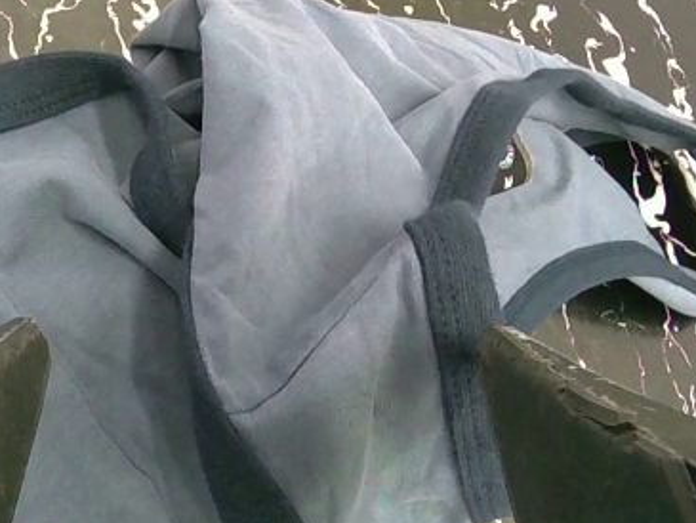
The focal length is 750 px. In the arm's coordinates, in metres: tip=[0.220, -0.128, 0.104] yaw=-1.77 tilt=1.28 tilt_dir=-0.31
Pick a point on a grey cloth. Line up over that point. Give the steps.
Grey cloth: at (248, 231)
Where the gripper would land: (257, 350)
Gap right in the picture: about -0.002 m
Gap up in the picture: about 0.026 m
Picture right, in the arm's axes = (cos(yaw), sin(yaw)) = (cos(-1.77), sin(-1.77)) = (-0.198, -0.980)
Picture up, in the arm's axes = (-sin(yaw), cos(yaw)) = (0.980, -0.198)
Move = gap right * picture right + gap up * picture up = -0.002 * (-0.198, -0.980) + 0.026 * (0.980, -0.198) = (0.026, -0.003) m
Target = tip + move = (0.220, -0.128) + (0.026, -0.003) = (0.246, -0.131) m
Distance to move = sqrt(0.026^2 + (-0.003)^2) = 0.026 m
Lined up already (within 0.02 m)? 0.026 >= 0.02, so no
